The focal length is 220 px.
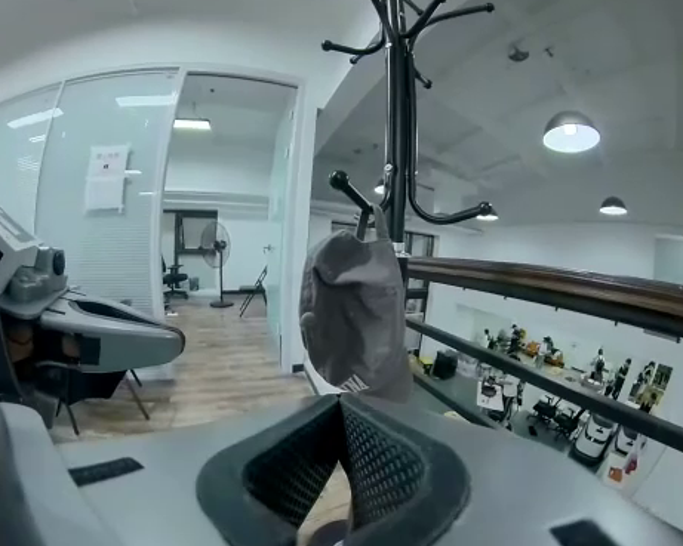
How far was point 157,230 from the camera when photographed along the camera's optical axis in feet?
3.968

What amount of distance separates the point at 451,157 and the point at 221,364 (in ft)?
16.817

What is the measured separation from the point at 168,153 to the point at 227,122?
2447 mm

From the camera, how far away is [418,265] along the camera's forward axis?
720 mm

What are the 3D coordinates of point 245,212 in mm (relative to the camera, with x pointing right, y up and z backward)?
(-1815, 1161, -3990)

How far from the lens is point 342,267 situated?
0.236 m

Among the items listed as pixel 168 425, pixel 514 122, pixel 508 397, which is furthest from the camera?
pixel 508 397

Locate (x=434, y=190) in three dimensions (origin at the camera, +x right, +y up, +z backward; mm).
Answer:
(1872, 1681, -4208)

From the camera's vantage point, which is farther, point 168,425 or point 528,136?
point 528,136

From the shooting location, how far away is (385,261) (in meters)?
0.252

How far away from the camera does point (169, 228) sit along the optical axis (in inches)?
143.76

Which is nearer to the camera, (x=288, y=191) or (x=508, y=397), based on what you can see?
(x=288, y=191)

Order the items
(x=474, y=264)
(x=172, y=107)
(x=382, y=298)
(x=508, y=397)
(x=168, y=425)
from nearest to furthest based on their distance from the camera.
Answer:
(x=382, y=298)
(x=474, y=264)
(x=168, y=425)
(x=172, y=107)
(x=508, y=397)

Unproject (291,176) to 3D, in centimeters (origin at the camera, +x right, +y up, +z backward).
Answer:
(-35.8, 69.2, -152.3)

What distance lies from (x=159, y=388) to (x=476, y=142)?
536.9 centimetres

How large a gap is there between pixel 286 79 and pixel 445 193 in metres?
3.833

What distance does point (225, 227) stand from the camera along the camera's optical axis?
3898 mm

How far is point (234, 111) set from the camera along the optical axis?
2.739 meters

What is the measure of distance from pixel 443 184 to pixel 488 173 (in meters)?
1.274

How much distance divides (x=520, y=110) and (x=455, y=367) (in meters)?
6.169

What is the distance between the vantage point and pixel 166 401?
3.615 feet

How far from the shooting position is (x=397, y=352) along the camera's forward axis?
244mm

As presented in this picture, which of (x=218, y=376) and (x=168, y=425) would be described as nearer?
(x=168, y=425)
